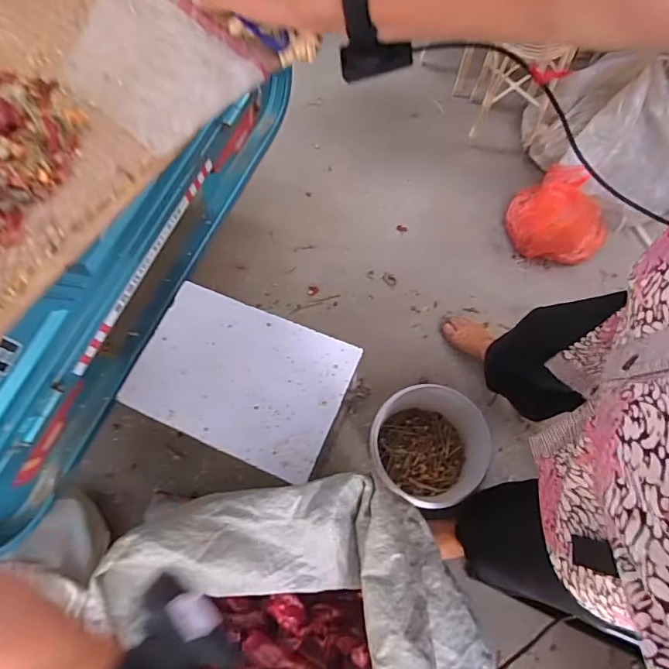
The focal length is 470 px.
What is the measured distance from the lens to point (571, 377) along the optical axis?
0.578 m

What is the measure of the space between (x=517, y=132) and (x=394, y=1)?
1.308 meters

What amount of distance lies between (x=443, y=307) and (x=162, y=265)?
29.70 inches

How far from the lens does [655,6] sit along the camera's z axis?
295mm

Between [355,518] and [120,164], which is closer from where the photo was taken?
[120,164]

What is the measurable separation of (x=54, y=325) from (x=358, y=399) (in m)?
0.763

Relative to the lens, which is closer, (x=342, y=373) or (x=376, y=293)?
(x=342, y=373)

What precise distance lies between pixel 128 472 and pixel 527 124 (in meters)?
1.535

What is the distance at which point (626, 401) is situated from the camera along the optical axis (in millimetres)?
334

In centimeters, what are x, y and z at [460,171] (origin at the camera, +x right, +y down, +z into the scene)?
(40.6, -52.5, 153.0)

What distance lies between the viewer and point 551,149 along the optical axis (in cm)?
141.7

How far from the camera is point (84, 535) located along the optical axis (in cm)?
109.7

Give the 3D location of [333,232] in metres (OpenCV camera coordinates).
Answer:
(-0.004, -0.310, 1.447)

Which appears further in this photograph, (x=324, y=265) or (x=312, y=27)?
(x=324, y=265)

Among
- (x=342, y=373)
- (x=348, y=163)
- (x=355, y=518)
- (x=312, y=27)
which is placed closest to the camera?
(x=312, y=27)

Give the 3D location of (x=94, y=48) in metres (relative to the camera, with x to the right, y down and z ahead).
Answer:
(-0.242, -0.289, 0.480)

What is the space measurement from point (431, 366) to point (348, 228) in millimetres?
494

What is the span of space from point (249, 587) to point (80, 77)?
59.9 centimetres

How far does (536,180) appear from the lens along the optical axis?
1494mm

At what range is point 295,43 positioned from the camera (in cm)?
45.5

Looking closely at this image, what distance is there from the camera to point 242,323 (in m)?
0.870

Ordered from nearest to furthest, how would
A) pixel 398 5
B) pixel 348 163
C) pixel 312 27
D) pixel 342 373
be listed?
pixel 398 5
pixel 312 27
pixel 342 373
pixel 348 163

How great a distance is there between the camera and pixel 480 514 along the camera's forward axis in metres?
1.033
